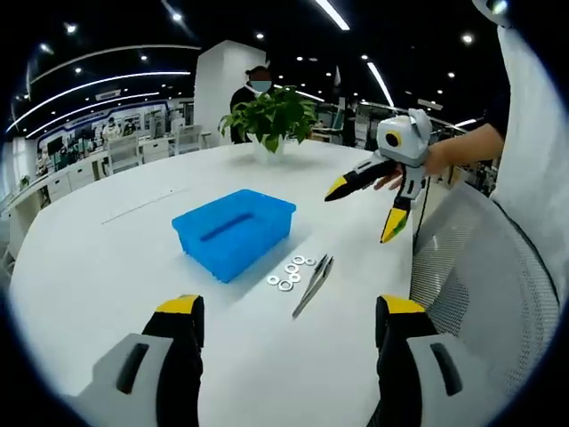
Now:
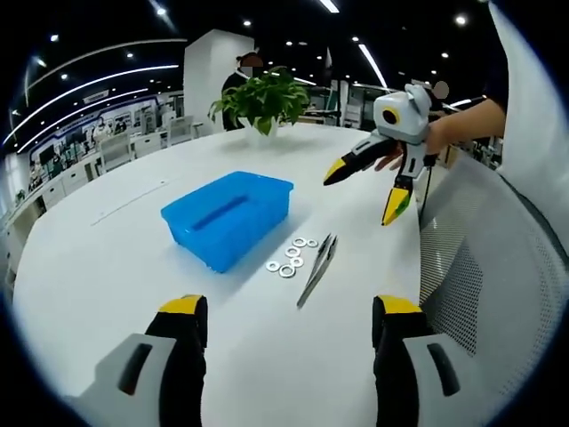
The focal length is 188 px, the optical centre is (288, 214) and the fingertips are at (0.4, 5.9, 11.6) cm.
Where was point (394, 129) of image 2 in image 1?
[395, 151]
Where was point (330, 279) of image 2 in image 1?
[325, 294]
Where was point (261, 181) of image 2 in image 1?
[266, 200]
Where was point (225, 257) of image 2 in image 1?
[230, 269]
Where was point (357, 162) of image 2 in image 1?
[358, 181]
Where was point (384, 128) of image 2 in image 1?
[386, 150]
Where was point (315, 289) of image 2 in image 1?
[310, 302]
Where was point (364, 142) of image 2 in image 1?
[365, 162]
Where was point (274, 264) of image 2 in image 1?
[274, 278]
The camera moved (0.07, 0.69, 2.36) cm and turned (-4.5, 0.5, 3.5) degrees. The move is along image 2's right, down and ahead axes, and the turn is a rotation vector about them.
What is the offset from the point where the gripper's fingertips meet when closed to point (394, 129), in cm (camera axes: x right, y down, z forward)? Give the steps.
Same point in image 1: (395, 151)
Lens distortion: too large to triangulate
Depth by eye ≈ 21.0 cm
Right of the camera ≈ 14.6 cm
Down from the camera ≈ -11.6 cm
Offset = (right, down, depth) - fingertips = (14.6, -11.6, 21.0) - (0.4, 5.9, 11.6) = (14.2, -17.5, 9.4) cm
Between the fingers? no
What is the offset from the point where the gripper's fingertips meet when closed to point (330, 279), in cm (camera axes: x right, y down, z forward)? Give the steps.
Same point in image 1: (325, 294)
Lens distortion: small
With the camera's turn undone = (325, 294) rotated by (4.5, -0.5, -3.5) degrees = (326, 275)
Disparity in x = 326 - 330 = -4 px, too small to triangulate
Depth by eye ≈ 19.4 cm
Right of the camera ≈ 4.6 cm
Down from the camera ≈ 7.2 cm
Offset = (right, down, depth) - fingertips = (4.6, 7.2, 19.4) - (0.4, 5.9, 11.6) = (4.2, 1.3, 7.8) cm
Between the fingers? no
